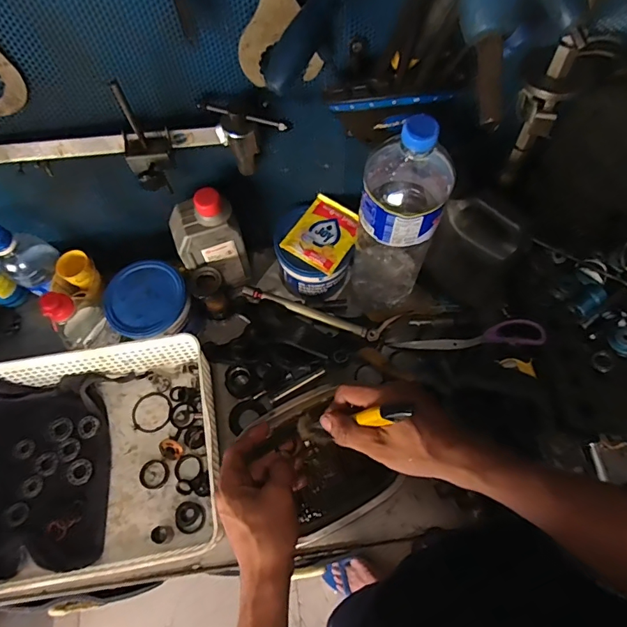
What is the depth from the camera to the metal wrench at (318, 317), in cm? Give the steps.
Edge pixels: (242, 288), (378, 338)
Real span across the line of sight ~ 20.1 cm
Apparent span = sqrt((378 - 242)**2 + (338 - 288)**2) = 145 px
Focal length ~ 450 px
Depth = focal length * real span / apparent span = 450 * 20.1 / 145 = 62.4 cm
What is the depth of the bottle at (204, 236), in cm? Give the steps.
Edge pixels: (198, 189), (237, 286)
Real span across the line of sight ~ 13.5 cm
Apparent span = sqrt((237 - 198)**2 + (286 - 189)**2) = 105 px
Depth = focal length * real span / apparent span = 450 * 13.5 / 105 = 57.9 cm
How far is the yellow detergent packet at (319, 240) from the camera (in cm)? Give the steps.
Edge pixels: (342, 205), (302, 261)
Real span across the line of sight ~ 9.0 cm
Apparent span = sqrt((342 - 302)**2 + (261 - 205)**2) = 69 px
Depth = focal length * real span / apparent span = 450 * 9.0 / 69 = 58.7 cm
